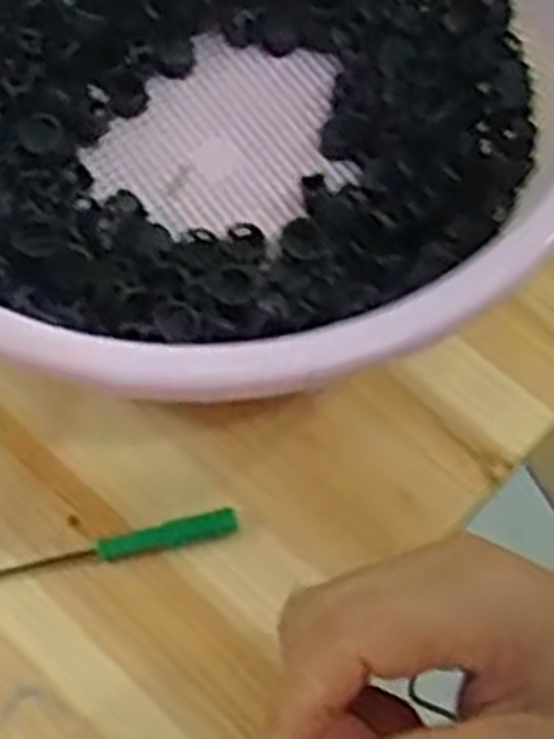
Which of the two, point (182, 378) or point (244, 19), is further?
point (244, 19)

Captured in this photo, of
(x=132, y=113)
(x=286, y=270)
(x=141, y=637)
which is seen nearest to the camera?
(x=141, y=637)

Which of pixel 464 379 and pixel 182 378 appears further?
pixel 464 379

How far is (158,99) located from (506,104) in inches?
5.74

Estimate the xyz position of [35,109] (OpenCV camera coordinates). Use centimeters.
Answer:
(-9.5, -10.2, 43.6)

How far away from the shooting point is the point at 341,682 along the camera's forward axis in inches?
10.65

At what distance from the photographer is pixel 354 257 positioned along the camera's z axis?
0.408 m

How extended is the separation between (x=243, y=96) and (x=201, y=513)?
0.183 meters

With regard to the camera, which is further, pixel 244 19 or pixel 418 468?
pixel 244 19

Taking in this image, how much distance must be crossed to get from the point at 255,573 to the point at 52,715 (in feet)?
0.267

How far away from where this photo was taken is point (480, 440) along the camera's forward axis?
0.401m

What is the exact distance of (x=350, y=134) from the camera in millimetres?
438

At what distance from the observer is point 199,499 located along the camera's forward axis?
0.394m

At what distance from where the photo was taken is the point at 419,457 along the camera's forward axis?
15.66 inches

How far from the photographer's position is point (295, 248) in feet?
1.374

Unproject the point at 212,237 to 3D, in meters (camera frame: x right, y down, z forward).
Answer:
(-0.025, -0.051, 0.428)

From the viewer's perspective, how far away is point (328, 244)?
413 millimetres

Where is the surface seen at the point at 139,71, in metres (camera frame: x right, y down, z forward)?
(-0.057, -0.124, 0.462)

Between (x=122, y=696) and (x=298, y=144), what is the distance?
22.8 cm

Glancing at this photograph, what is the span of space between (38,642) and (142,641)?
0.115 ft

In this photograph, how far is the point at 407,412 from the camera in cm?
40.6

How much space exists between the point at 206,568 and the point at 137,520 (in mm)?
31

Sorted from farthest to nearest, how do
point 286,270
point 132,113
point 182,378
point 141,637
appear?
1. point 132,113
2. point 286,270
3. point 141,637
4. point 182,378
